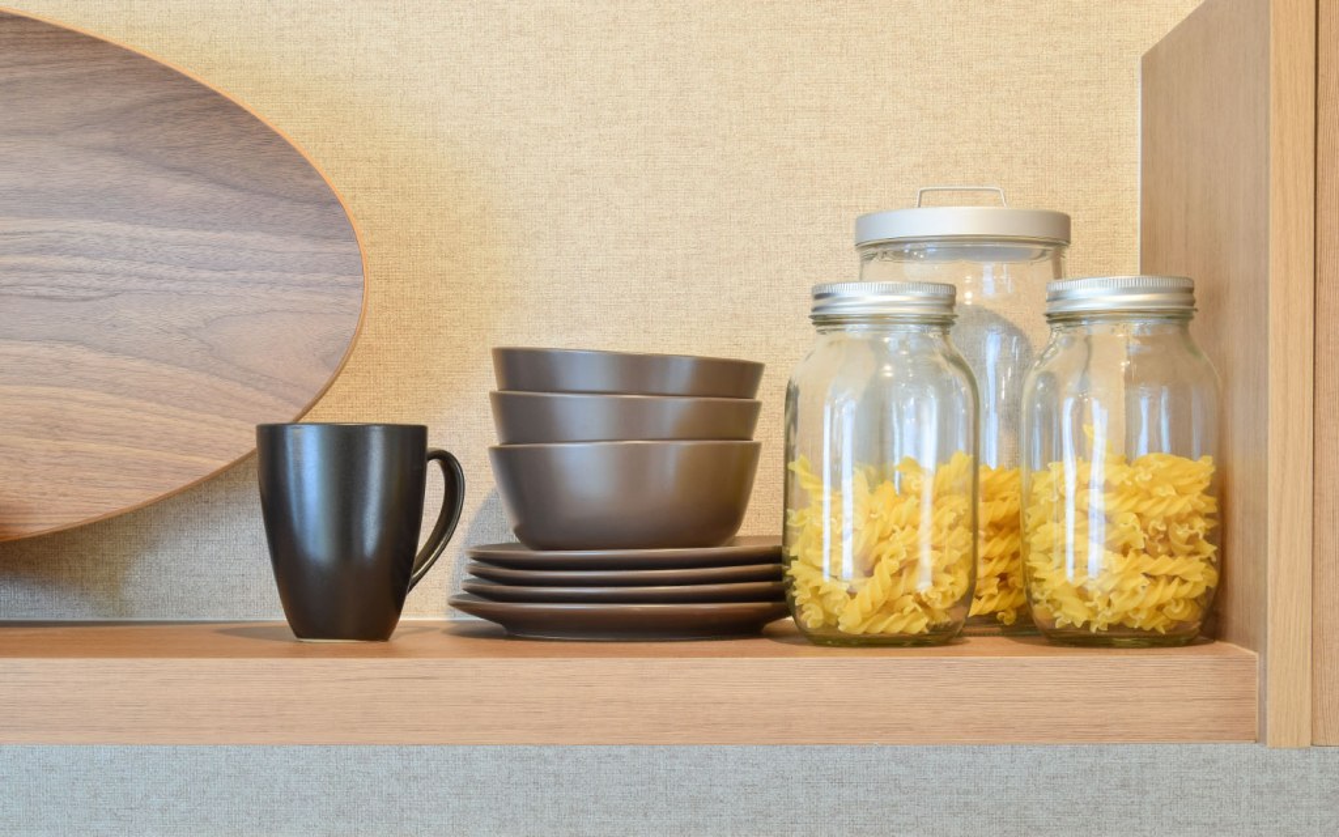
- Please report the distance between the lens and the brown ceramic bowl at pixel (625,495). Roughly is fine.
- 1.17 m
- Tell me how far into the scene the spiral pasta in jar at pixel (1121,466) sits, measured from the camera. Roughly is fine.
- 1.14 m
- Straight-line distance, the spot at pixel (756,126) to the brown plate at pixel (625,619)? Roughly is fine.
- 0.39 m
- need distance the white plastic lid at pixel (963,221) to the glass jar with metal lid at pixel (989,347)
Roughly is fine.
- 0.08 m
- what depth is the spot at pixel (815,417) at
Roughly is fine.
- 1.17 m
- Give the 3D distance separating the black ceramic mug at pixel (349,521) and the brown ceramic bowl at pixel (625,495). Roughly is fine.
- 0.16 m
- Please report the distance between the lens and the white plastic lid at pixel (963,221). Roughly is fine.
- 1.21 m
